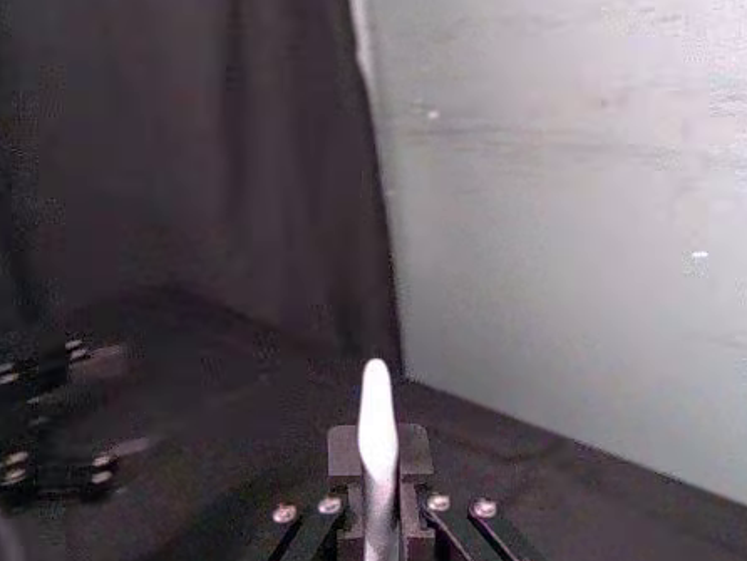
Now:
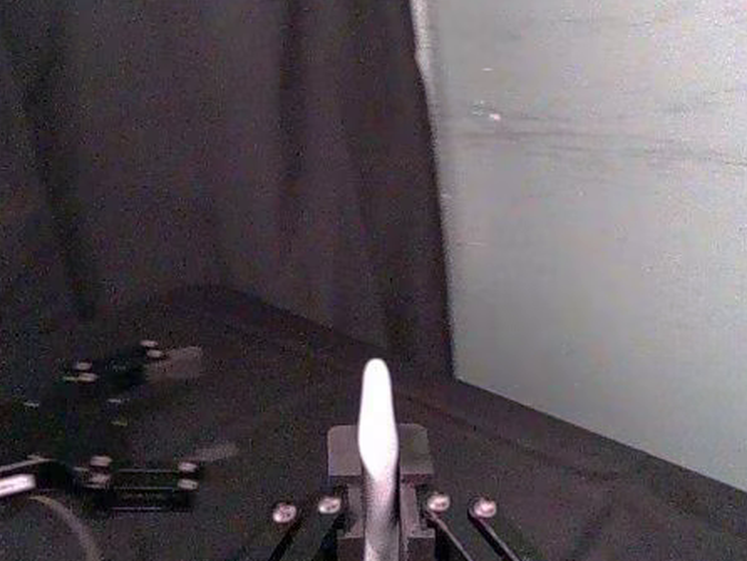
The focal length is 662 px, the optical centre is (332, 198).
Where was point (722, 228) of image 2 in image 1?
[645, 218]
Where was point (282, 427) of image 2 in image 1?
[212, 419]
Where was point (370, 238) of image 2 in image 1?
[318, 235]
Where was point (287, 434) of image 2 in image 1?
[216, 425]
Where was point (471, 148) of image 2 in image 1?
[413, 145]
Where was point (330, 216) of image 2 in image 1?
[278, 214]
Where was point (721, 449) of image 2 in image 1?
[651, 432]
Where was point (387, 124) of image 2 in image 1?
[331, 123]
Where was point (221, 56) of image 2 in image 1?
[164, 57]
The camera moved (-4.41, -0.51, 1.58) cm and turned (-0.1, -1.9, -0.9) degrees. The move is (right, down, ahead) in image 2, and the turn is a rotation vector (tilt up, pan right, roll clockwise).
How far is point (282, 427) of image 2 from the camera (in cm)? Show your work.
Same point in image 1: (212, 419)
Lens distortion: small
Without the rotation = (212, 419) rotated by (0.1, 1.9, 0.9) degrees = (231, 415)
Disparity in x = 231 - 282 = -51 px
Pixels from centre = 231 - 332 = -101 px
Depth = (focal length * move right - pixels from centre * move ahead) / disparity = (662 * (-4.41) - (-101) * 1.58) / (-51) = (-2919.42 - (-159.58)) / (-51) = -2759.84 / (-51) = 54.1 cm
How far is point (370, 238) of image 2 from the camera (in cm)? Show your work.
Same point in image 1: (318, 235)
Lens distortion: small
Without the rotation = (318, 235) rotated by (0.1, 1.9, 0.9) degrees = (339, 234)
Disparity in x = 339 - 370 = -31 px
Pixels from centre = 339 - 332 = 7 px
Depth = (focal length * move right - pixels from centre * move ahead) / disparity = (662 * (-4.41) - 7 * 1.58) / (-31) = (-2919.42 - 11.06) / (-31) = -2930.48 / (-31) = 94.5 cm
